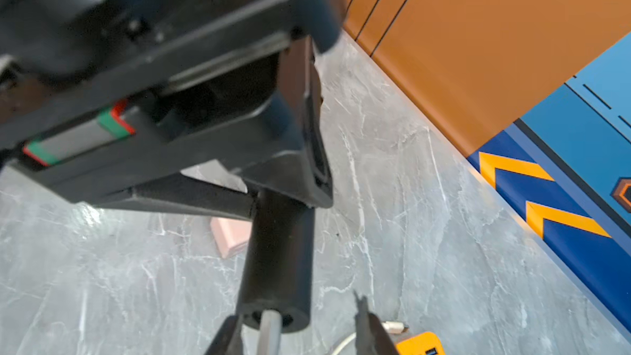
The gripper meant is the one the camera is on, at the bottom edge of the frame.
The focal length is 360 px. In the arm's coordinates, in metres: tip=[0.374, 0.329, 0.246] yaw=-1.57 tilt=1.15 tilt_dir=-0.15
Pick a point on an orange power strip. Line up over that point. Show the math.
Orange power strip: pixel (421, 350)
Where the gripper would land: (288, 342)
Gap right in the picture ≈ 0.170 m
Gap up in the picture ≈ 0.031 m (as if seen from straight overhead; perspective puts the point's pixel below the landing spot)
Picture right, in the arm's axes = (cos(yaw), sin(yaw)) = (cos(-1.57), sin(-1.57)) = (0.001, -1.000)
Picture up, in the arm's axes = (-sin(yaw), cos(yaw)) = (1.000, 0.001)
Move = gap right · picture right + gap up · picture up = 0.170 · (0.001, -1.000) + 0.031 · (1.000, 0.001) = (0.031, -0.170) m
New position = tip + move = (0.374, 0.329) + (0.031, -0.170) = (0.405, 0.159) m
Length of the move = √(0.031² + (-0.170)²) = 0.173 m
Lined up before moving (within 0.02 m)? 0.173 ≥ 0.02, so no
